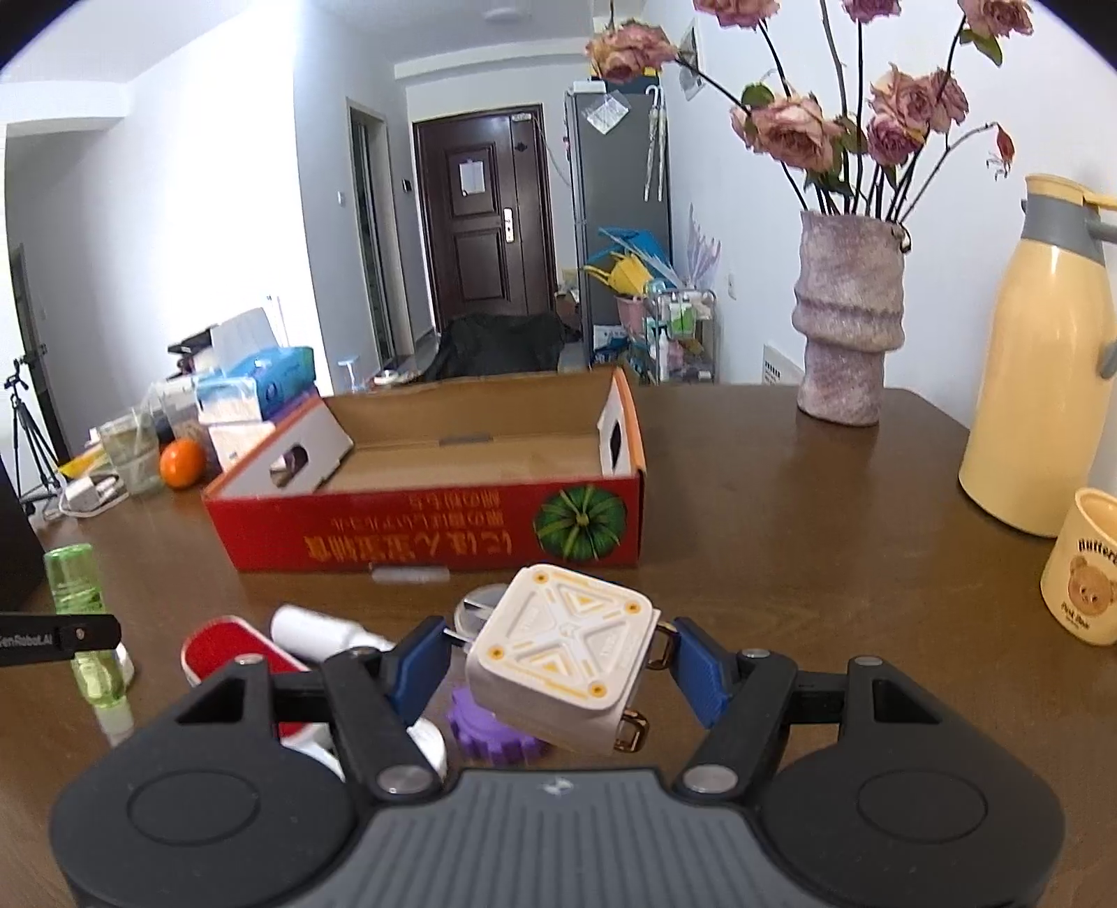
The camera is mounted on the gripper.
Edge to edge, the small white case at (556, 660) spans 1.5 in.
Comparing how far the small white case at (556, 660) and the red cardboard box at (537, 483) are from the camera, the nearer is the small white case.
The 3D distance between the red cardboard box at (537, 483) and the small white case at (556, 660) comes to 7.9 in.
